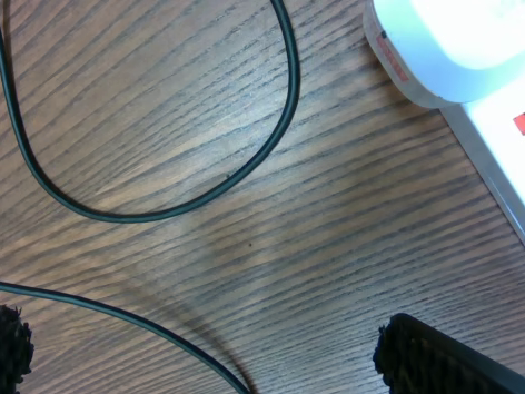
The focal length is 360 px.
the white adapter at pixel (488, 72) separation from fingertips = 101 mm
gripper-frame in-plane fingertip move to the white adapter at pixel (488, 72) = right 74 mm, up 62 mm
